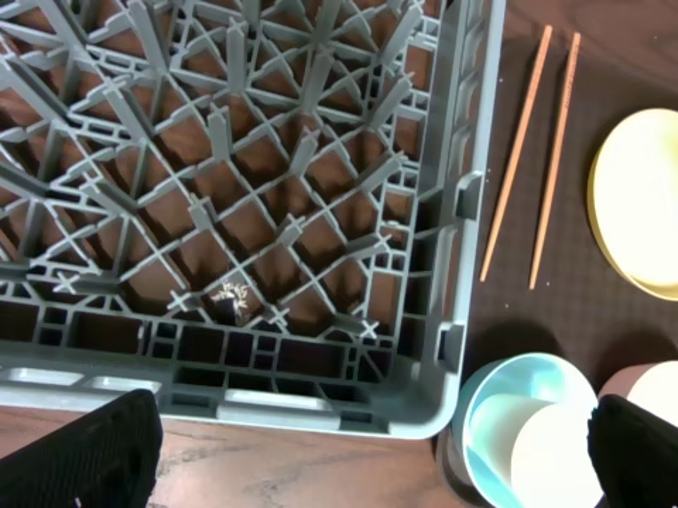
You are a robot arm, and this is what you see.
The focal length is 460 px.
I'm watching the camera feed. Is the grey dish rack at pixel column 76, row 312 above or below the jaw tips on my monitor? above
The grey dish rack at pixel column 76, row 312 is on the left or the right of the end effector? left
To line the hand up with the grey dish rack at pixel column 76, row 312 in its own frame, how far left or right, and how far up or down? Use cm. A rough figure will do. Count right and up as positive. (-19, -9)
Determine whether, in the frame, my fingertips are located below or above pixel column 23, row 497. above
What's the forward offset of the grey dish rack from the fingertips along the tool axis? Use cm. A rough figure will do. 18
